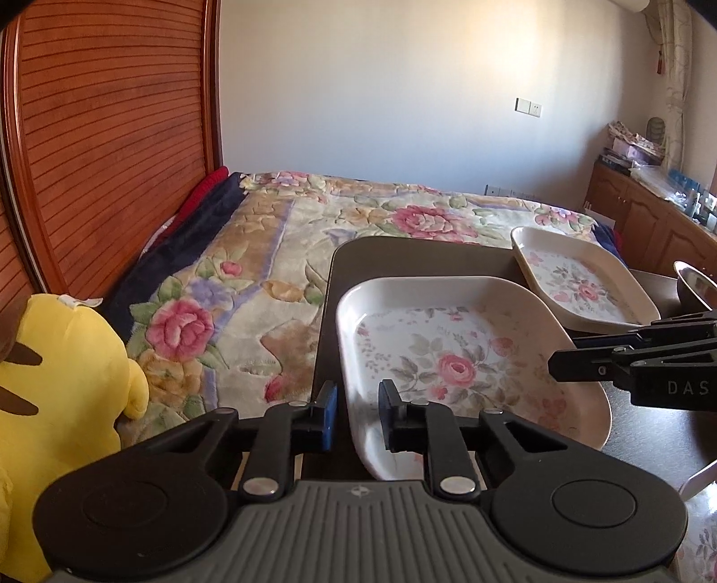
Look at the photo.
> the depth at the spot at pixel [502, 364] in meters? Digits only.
0.193
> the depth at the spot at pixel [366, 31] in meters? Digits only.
1.337
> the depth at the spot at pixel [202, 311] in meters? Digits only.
0.525
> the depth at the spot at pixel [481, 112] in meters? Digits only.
1.598
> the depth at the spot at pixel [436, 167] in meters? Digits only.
1.839
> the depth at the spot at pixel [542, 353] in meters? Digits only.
0.197
